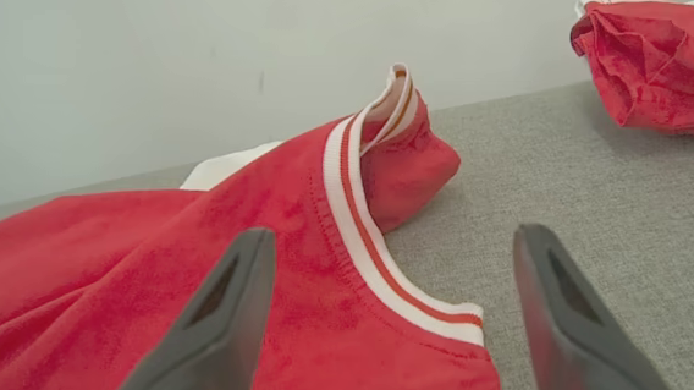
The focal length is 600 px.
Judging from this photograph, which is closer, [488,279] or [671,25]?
[488,279]

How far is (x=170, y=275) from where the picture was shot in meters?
0.22

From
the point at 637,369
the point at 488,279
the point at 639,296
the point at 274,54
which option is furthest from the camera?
the point at 274,54

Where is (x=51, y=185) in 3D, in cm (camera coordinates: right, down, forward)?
(-29.4, -1.0, 63.2)

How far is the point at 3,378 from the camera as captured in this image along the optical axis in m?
0.21

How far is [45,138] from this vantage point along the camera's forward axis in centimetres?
61.1

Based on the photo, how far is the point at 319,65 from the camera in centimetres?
55.6

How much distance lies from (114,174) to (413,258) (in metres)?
0.46

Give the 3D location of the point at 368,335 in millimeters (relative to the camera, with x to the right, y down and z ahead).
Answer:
(8, 49, 205)

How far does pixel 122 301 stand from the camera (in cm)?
21.8

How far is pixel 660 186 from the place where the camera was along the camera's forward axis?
0.822 feet

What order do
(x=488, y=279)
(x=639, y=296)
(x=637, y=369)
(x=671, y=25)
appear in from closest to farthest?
(x=637, y=369) → (x=639, y=296) → (x=488, y=279) → (x=671, y=25)

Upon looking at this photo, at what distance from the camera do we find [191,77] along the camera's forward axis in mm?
572

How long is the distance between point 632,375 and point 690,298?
0.14 meters

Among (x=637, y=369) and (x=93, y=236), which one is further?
(x=93, y=236)

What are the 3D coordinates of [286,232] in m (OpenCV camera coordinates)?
(-0.023, 0.014, 0.234)

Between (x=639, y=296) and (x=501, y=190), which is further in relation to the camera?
(x=501, y=190)

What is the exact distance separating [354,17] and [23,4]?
287 millimetres

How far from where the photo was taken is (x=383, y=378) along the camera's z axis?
0.18 metres

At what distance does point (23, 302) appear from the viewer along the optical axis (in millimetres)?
225

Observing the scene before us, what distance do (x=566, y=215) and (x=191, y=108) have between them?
0.42m

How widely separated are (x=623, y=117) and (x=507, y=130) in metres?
0.08

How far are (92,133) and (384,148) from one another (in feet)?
1.45
